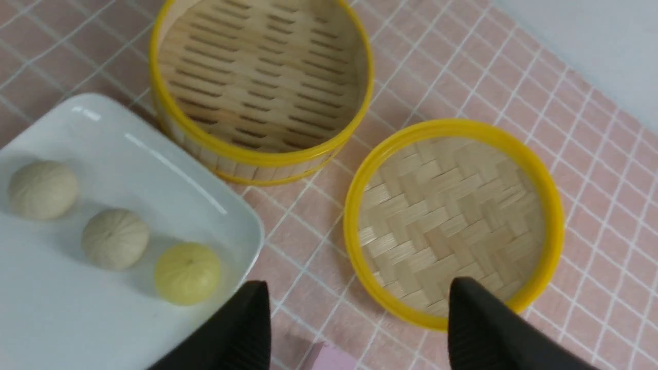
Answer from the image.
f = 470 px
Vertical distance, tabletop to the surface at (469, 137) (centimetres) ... 5.3
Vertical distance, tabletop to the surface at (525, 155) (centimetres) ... 7.6
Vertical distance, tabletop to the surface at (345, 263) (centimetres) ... 0.0
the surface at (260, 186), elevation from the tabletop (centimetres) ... 0.0
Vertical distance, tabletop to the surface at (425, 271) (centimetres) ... 1.6
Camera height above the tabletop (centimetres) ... 46.6
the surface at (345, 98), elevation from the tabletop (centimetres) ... 3.7
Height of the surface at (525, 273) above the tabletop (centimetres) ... 5.6
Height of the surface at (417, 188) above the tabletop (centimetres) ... 1.9
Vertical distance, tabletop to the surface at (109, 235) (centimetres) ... 4.6
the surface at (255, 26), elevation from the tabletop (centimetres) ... 2.7
